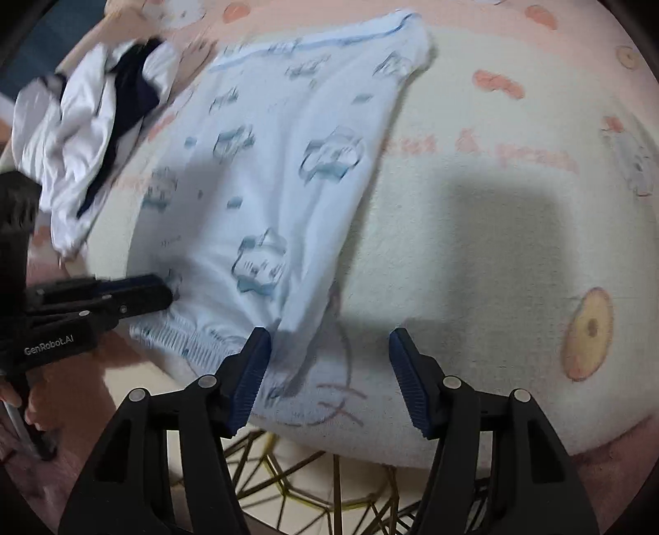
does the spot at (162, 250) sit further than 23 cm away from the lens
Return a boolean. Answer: False
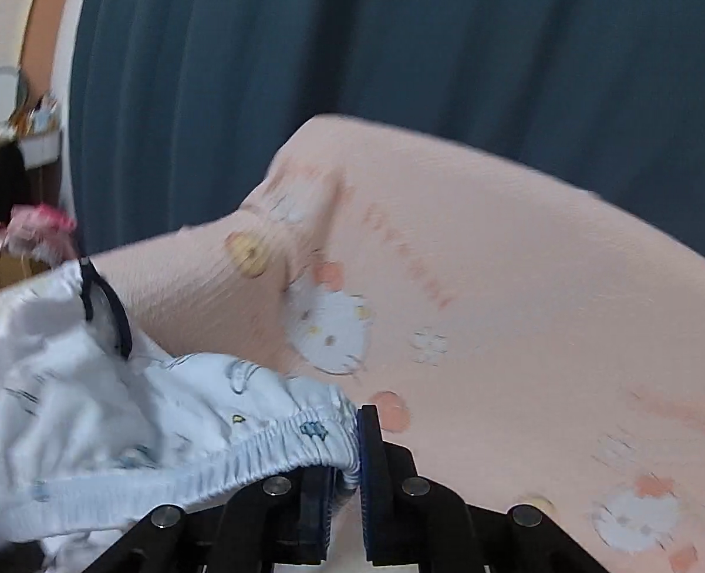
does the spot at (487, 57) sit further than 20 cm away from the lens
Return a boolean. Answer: True
